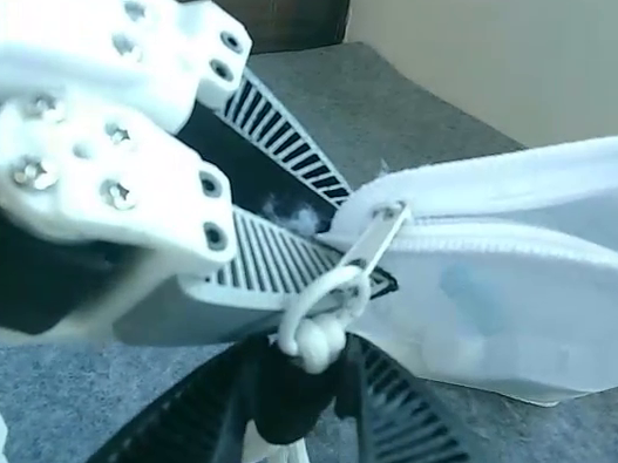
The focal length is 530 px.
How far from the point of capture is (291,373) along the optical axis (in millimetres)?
115

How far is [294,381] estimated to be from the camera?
115 millimetres

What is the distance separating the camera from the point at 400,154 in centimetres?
53.2

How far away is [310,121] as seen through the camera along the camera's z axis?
0.572m

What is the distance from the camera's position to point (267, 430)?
0.399 feet

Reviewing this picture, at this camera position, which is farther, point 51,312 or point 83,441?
point 83,441

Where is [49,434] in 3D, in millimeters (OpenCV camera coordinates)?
(-123, 96, 251)

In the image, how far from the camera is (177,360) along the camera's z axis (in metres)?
0.294

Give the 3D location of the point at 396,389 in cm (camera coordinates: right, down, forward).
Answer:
(1.7, 3.0, 10.0)

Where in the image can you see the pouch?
[537,270]

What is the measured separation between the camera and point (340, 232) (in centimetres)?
14.5

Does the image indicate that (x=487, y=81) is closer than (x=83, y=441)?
No

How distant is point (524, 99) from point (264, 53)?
0.358 meters

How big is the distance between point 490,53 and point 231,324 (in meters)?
0.539

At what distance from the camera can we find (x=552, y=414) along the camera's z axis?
11.46 inches

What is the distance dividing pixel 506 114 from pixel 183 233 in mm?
542

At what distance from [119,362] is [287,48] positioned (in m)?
0.568

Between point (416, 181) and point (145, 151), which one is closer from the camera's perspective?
point (145, 151)
